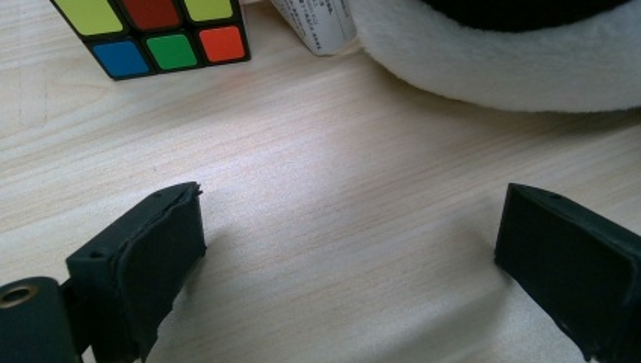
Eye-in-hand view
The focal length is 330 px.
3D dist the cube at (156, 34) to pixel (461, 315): 0.134 meters.
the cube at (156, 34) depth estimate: 0.115 meters.
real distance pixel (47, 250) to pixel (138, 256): 0.062 meters.
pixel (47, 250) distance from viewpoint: 0.100 meters.
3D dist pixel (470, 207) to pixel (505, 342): 0.039 meters.
